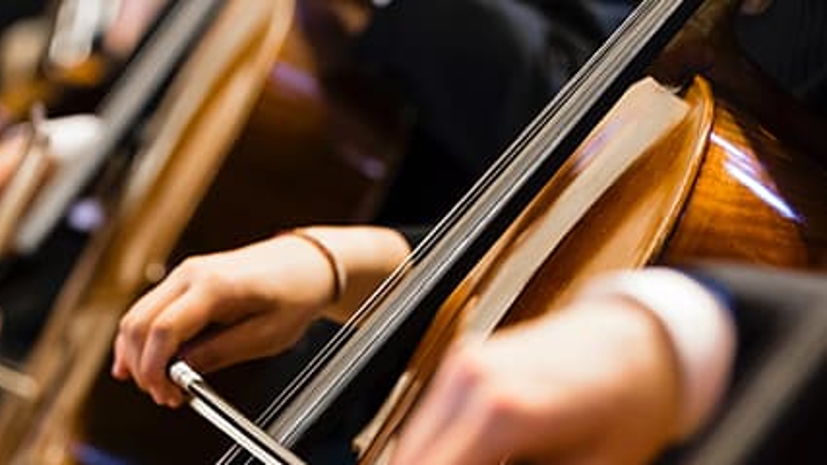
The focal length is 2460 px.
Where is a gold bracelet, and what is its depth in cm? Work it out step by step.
Pixel: (328, 258)
Edges: (301, 227), (345, 289)
Apparent span = sqrt((345 - 301)^2 + (289 - 227)^2) = 76 px
Physical span ≈ 4.9 cm
Depth = focal length * physical span / apparent span = 2460 * 4.9 / 76 = 158.6 cm
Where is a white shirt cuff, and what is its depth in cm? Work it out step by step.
Pixel: (684, 334)
Edges: (642, 270), (721, 398)
Apparent span = sqrt((721 - 642)^2 + (398 - 270)^2) = 150 px
Physical span ≈ 6.9 cm
Depth = focal length * physical span / apparent span = 2460 * 6.9 / 150 = 113.2 cm
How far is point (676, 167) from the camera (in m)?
1.403
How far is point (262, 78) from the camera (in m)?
2.084
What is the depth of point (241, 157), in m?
2.093
